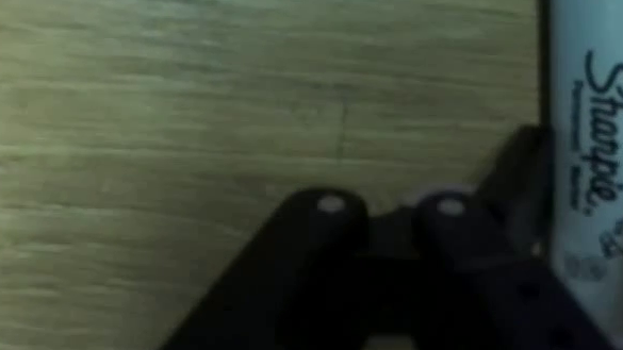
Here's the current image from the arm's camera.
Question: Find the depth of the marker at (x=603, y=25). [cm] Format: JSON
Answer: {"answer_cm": 14.5}

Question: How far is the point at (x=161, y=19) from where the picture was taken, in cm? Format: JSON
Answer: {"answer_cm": 16.2}

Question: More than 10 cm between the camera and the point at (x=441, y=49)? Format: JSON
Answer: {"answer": true}

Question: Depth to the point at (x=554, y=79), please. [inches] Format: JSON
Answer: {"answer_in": 6.0}

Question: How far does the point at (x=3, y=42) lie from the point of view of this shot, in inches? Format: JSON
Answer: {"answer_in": 6.4}

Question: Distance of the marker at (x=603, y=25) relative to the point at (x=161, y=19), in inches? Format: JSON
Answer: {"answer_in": 3.5}

